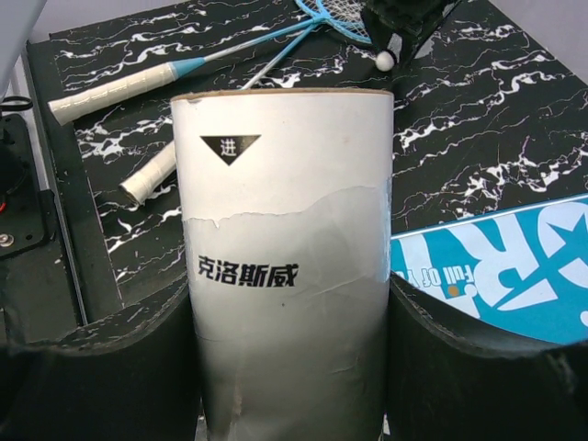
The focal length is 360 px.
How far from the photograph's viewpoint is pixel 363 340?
91mm

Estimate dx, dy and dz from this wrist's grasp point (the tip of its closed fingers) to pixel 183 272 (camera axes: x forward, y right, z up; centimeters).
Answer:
(22.7, -11.8, -3.1)

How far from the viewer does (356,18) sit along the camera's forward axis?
1.910 feet

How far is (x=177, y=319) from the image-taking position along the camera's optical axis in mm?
97

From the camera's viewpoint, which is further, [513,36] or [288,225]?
[513,36]

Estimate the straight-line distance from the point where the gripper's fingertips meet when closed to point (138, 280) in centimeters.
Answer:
27.7

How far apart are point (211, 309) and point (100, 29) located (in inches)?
24.73

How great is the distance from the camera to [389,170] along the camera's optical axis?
9.0cm

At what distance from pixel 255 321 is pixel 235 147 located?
3.9 cm

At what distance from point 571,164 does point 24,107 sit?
71.0cm

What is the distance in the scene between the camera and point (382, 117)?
0.08 metres

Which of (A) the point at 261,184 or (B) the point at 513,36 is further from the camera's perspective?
(B) the point at 513,36

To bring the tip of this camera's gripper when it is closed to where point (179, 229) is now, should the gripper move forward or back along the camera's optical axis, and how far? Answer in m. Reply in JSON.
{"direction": "forward", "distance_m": 0.249}

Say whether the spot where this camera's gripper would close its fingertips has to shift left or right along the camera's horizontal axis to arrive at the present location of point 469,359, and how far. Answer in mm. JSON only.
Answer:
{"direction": "right", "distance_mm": 32}

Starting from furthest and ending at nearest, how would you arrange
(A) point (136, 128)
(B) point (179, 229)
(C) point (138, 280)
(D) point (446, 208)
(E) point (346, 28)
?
(E) point (346, 28), (A) point (136, 128), (D) point (446, 208), (B) point (179, 229), (C) point (138, 280)

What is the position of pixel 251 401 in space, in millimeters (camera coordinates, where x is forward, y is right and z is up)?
(89, -12, -44)

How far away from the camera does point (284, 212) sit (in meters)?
0.07

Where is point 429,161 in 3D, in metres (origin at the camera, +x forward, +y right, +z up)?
(0.456, 0.167, 0.080)

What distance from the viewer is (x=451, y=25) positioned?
23.19 inches

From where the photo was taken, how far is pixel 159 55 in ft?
1.73

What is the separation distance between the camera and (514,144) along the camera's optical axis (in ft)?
1.56

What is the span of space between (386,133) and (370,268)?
0.107ft

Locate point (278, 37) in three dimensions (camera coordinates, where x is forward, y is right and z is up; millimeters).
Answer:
(555, -29, 291)

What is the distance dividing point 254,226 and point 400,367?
62mm

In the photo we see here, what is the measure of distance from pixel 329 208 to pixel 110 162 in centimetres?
43.5

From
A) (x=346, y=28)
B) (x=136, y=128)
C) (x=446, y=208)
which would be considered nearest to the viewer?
(x=446, y=208)

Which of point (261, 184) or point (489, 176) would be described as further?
point (489, 176)
